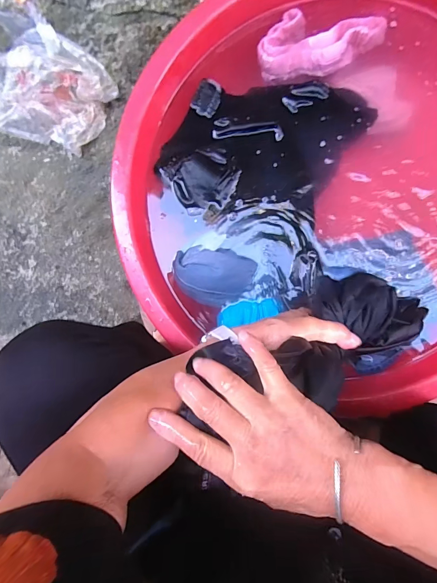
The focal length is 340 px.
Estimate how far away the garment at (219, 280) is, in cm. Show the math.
Edges: (171, 272), (256, 272)
Real size ≈ 14.2 cm
Size in pixels = 256 - 171 = 85 px
Depth = focal length × real size / size in pixels = 340 × 14.2 / 85 = 56.8 cm
